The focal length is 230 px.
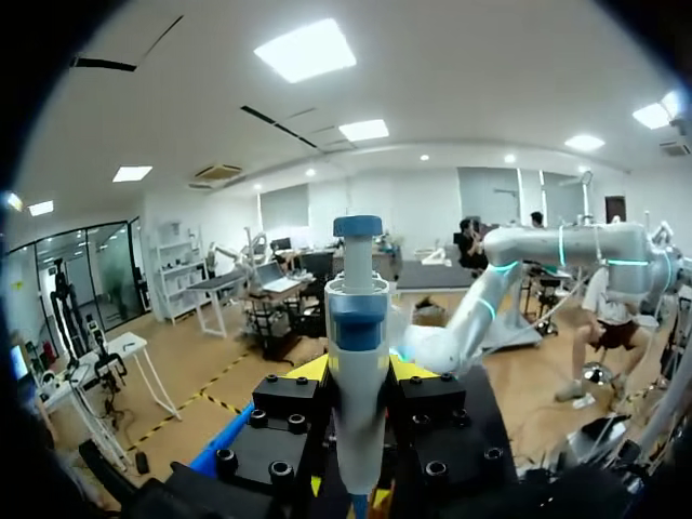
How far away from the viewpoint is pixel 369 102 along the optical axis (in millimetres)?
1979

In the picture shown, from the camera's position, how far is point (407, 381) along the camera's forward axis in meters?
0.074

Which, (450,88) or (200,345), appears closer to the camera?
(450,88)

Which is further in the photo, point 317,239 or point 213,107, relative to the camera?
point 317,239

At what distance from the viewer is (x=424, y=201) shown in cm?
498.9

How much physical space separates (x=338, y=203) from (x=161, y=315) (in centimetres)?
481.5

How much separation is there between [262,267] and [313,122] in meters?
1.844

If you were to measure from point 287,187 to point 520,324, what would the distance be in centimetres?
586.5

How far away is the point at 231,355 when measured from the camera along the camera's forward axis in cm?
231.3

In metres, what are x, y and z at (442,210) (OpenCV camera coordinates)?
(1.973, -1.383, 4.931)

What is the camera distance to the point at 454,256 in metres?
4.378

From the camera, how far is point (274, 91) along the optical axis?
4.905 ft

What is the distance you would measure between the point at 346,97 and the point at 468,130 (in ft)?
6.546

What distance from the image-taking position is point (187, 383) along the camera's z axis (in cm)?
167.1

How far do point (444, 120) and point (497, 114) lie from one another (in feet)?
2.447

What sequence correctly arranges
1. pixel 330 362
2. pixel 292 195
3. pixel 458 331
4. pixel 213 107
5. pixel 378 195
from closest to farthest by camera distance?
pixel 330 362, pixel 458 331, pixel 213 107, pixel 378 195, pixel 292 195

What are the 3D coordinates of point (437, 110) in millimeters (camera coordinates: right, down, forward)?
(960, -1913, 2149)

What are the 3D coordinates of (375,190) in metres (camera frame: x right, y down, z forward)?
(0.437, -1.874, 5.196)

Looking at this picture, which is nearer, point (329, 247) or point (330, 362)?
point (330, 362)

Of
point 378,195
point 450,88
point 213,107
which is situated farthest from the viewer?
point 378,195

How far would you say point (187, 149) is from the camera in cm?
206.3

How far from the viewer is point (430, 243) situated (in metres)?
5.110

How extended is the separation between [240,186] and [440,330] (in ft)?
17.446
